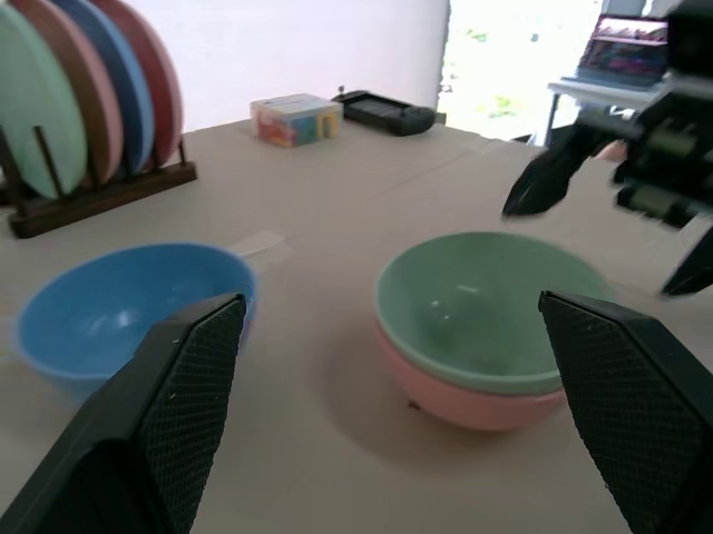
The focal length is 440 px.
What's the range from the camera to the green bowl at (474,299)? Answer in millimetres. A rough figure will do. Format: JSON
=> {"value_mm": 301}
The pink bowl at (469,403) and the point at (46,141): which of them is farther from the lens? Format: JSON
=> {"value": "point at (46,141)"}
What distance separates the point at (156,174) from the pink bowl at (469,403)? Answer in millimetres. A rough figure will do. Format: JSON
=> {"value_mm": 465}
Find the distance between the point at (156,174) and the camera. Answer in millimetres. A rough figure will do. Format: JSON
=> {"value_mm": 523}
